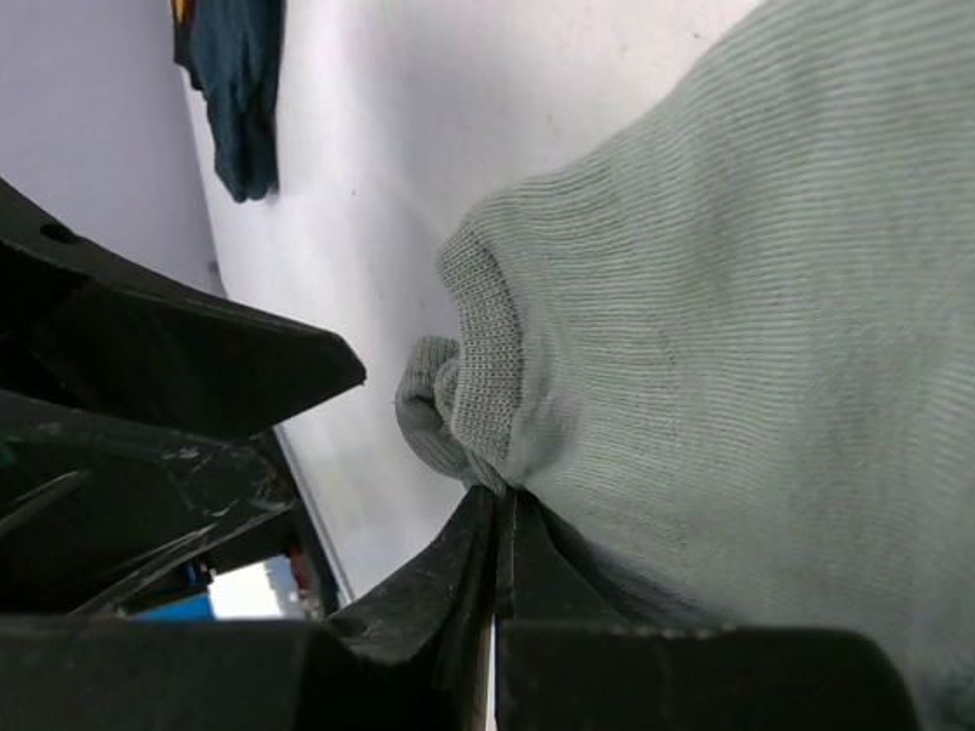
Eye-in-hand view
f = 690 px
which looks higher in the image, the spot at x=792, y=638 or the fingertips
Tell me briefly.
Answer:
The fingertips are higher in the image.
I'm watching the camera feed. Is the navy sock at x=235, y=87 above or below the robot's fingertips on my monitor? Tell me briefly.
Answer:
The navy sock at x=235, y=87 appears above the robot's fingertips in the camera image.
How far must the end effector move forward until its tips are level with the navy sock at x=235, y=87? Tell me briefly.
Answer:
19.8cm more.
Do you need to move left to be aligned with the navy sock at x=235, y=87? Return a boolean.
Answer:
true
